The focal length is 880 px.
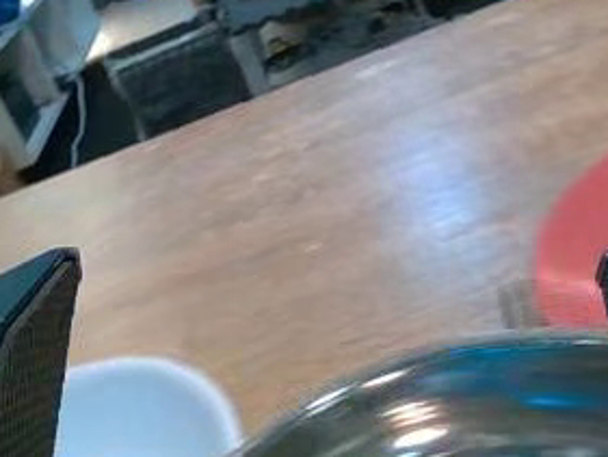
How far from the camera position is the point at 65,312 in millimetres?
101

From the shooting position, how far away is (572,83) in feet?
1.614

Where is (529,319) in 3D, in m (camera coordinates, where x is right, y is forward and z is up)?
(0.082, 0.330, -0.033)

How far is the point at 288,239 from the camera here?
46.2 centimetres

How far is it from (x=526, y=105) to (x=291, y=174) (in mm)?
141

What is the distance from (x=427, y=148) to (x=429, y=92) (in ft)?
0.256

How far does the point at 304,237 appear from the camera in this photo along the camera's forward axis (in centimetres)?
45.6

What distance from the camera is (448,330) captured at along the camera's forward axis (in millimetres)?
345

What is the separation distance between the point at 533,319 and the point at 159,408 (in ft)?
0.467

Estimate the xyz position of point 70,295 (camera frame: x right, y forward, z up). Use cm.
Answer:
(-2.8, 10.3, -0.8)

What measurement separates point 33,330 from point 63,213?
55.4 centimetres

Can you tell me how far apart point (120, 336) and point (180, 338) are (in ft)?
0.135

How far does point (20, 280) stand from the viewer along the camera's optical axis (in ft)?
0.311

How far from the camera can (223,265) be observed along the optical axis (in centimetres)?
46.5

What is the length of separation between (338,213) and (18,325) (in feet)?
1.260

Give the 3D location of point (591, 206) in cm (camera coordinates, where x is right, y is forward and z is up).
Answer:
(11.6, 36.4, 0.9)

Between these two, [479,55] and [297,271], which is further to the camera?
[479,55]

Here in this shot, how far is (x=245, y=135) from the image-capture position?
1.989 feet

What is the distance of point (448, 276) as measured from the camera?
0.379 m

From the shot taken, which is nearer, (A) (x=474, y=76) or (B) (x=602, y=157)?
(B) (x=602, y=157)
